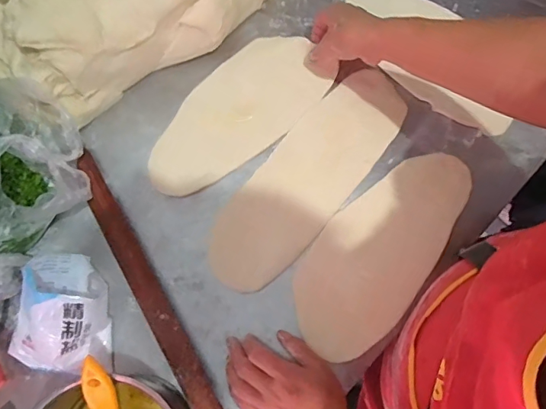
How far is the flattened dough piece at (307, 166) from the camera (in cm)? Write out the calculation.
Endpoints: (390, 80), (219, 279)
Actual span ≈ 32.8 cm
Span in the image = √((390 − 219)² + (279 − 80)²) = 262 px
Focal length ≈ 450 px
Distance from the camera = focal length × actual span / span in the image = 450 × 32.8 / 262 = 56.3 cm
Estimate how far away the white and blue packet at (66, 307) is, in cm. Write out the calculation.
Endpoints: (59, 253), (59, 372)
Actual span ≈ 12.9 cm
Span in the image = 372 − 253 = 119 px
Distance from the camera = focal length × actual span / span in the image = 450 × 12.9 / 119 = 48.8 cm
